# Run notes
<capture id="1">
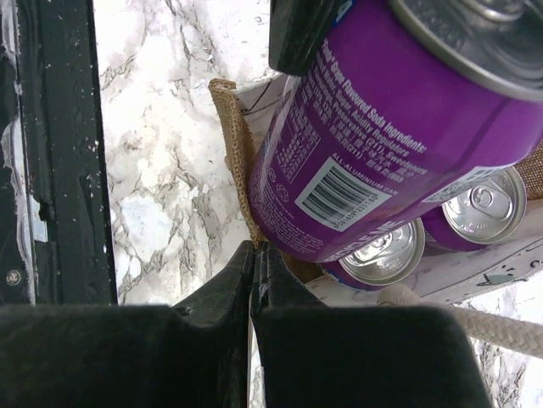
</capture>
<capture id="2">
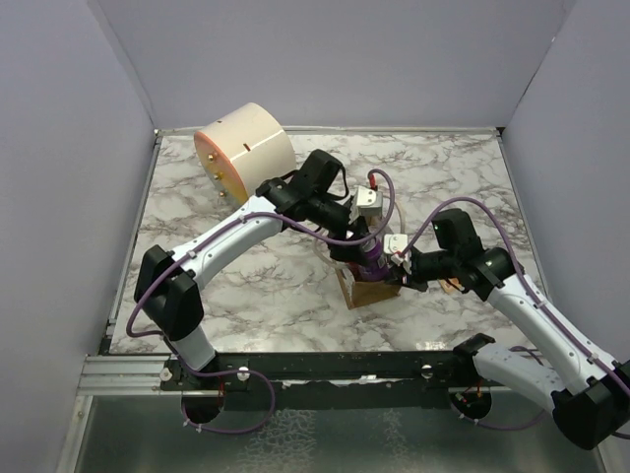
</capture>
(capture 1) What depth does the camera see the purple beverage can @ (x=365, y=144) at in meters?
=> 0.076 m
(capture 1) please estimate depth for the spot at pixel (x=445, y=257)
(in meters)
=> 0.210 m
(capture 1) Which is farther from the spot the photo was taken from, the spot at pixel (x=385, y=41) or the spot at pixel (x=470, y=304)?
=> The spot at pixel (x=470, y=304)
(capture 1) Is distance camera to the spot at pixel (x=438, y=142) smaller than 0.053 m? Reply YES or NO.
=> NO
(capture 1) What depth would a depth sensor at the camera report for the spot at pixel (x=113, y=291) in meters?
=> 0.285 m
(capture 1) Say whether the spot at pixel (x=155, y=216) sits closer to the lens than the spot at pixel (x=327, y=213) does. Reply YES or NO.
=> NO
